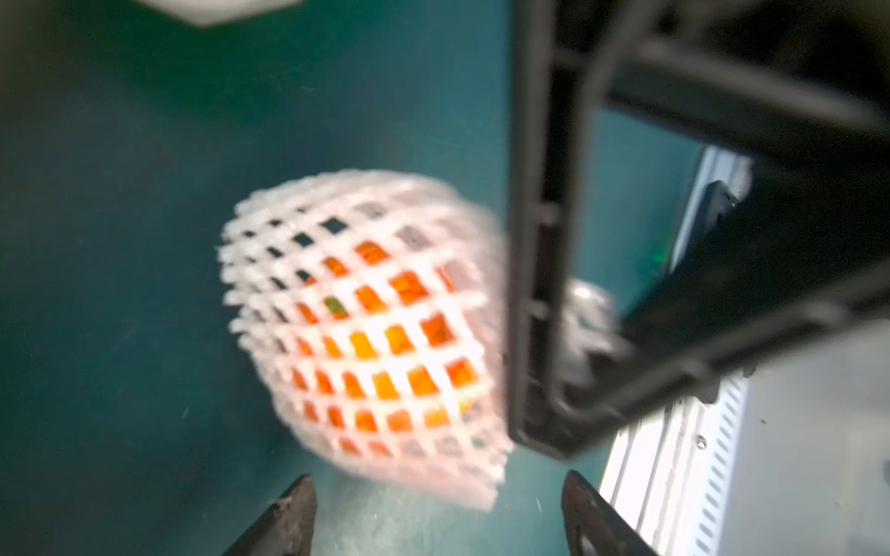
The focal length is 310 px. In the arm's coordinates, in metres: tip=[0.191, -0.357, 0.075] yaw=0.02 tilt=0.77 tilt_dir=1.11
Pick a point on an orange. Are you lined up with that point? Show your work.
Orange: at (435, 329)
Spot straight below the gripper: (388, 429)
Gap right in the picture ≈ -0.009 m, after correcting for the viewing angle (in raw pixels, the point is right of the landing spot)
Gap up in the picture ≈ 0.039 m
Picture right, in the arm's axes = (cos(yaw), sin(yaw)) = (cos(0.02), sin(0.02)) = (1.000, 0.020)
Picture up, in the arm's axes = (-sin(yaw), cos(yaw)) = (-0.020, 1.000)
Move = gap right * picture right + gap up * picture up = -0.009 * (1.000, 0.020) + 0.039 * (-0.020, 1.000) = (-0.010, 0.039) m
Target = tip + move = (0.191, -0.357) + (-0.010, 0.039) = (0.181, -0.318) m
Length of the move = sqrt((-0.010)^2 + 0.039^2) = 0.040 m
Lined up (within 0.02 m)? 0.040 >= 0.02, so no
